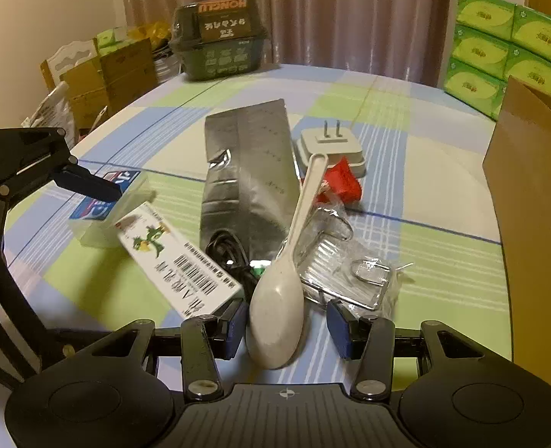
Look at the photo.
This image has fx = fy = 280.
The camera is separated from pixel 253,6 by 0.458 meters.
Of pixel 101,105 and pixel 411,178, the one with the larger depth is pixel 101,105.
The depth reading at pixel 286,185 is 0.221 meters.
